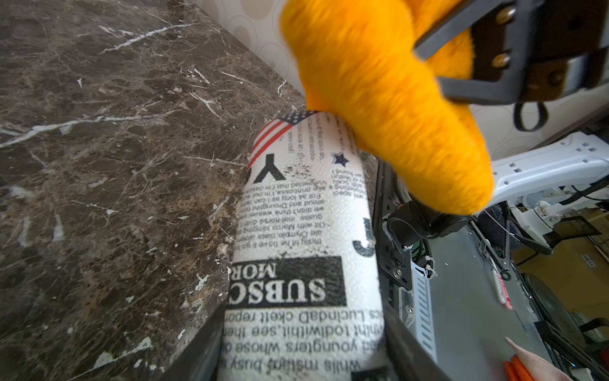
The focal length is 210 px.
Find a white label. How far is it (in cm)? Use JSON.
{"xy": [305, 324], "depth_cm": 6.9}
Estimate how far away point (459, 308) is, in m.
0.394
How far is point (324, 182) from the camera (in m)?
0.093
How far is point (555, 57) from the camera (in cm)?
11.6
